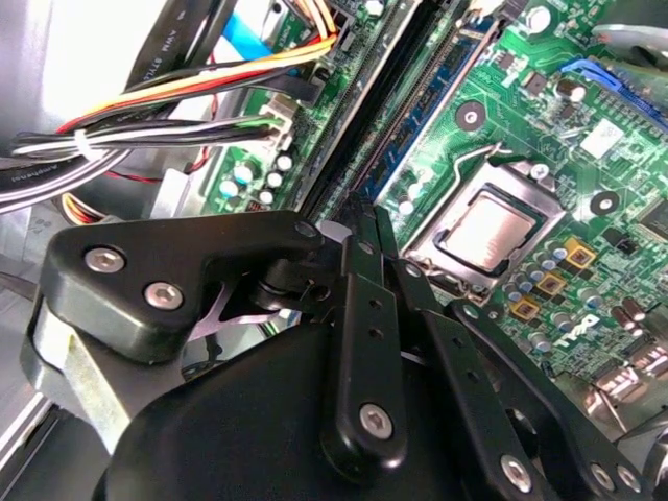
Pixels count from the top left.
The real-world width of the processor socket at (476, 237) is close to 6 cm.
